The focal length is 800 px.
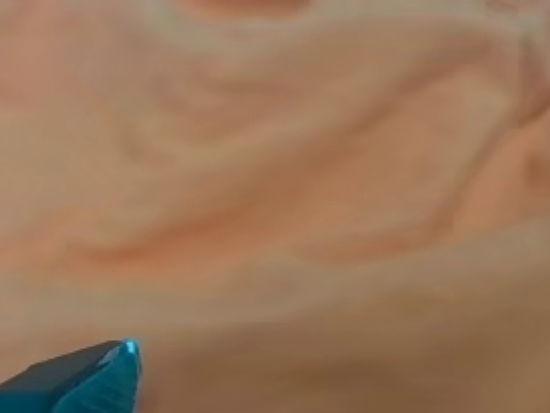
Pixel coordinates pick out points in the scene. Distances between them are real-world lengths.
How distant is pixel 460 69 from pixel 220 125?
6.0 cm

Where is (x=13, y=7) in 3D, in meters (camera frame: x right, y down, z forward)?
(-0.063, -0.048, 0.201)

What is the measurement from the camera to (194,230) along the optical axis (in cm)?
16.0

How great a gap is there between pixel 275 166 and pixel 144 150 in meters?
0.030

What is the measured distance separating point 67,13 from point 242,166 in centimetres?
6.9

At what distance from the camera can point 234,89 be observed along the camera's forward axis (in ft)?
0.606

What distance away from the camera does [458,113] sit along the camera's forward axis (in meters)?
0.185

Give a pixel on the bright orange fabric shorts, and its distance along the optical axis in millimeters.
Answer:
[345,210], 166 millimeters

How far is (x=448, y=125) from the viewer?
182mm

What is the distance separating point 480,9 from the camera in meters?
0.210

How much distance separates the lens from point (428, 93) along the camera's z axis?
0.616 ft

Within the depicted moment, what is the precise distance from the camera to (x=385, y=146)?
0.585ft

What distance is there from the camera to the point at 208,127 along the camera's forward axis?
0.180 m

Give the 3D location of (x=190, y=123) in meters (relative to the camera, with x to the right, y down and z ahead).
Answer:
(-0.018, -0.018, 0.181)

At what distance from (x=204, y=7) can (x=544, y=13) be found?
0.299 feet
